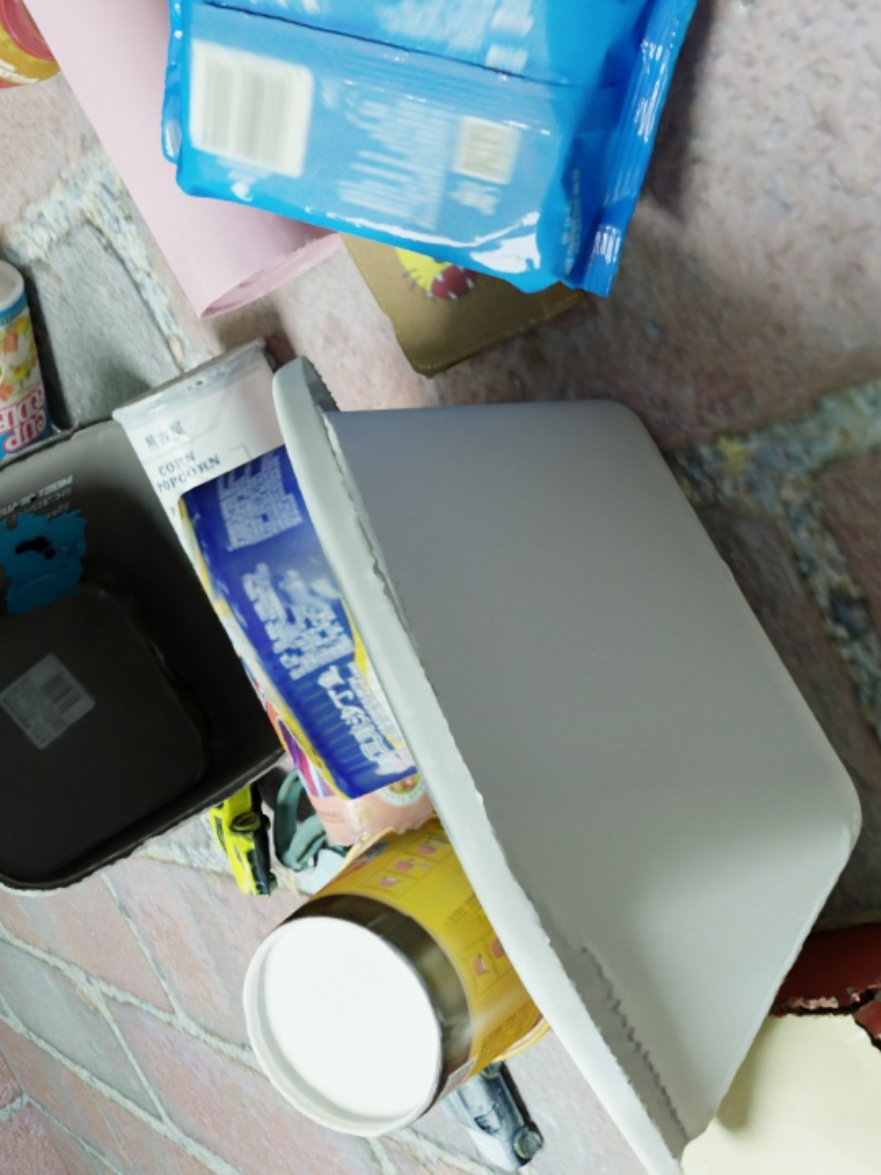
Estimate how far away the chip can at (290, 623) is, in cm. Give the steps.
Edge pixels: (184, 373), (411, 828)
Real size parallel to the image plane ~ 22.2 cm
Apparent size = sqrt((411 - 184)**2 + (828 - 373)**2) = 508 px
Focal length ~ 1500 px
Distance = focal length * real size / apparent size = 1500 * 22.2 / 508 = 65.6 cm
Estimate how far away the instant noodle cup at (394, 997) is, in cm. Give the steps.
Edge pixels: (263, 1071), (491, 923)
Real size parallel to the image plane ~ 11.6 cm
Apparent size = sqrt((491 - 263)**2 + (1071 - 923)**2) = 272 px
Distance = focal length * real size / apparent size = 1500 * 11.6 / 272 = 64.0 cm
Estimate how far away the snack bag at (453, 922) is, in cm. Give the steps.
Edge pixels: (360, 855), (540, 1037)
Real size parallel to the image plane ~ 13.6 cm
Apparent size = sqrt((540 - 360)**2 + (1037 - 855)**2) = 256 px
Distance = focal length * real size / apparent size = 1500 * 13.6 / 256 = 79.7 cm
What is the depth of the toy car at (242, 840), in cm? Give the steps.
Edge pixels: (232, 795), (266, 895)
Real size parallel to the image plane ~ 6.1 cm
Apparent size = sqrt((266 - 232)**2 + (895 - 795)**2) = 106 px
Distance = focal length * real size / apparent size = 1500 * 6.1 / 106 = 86.3 cm
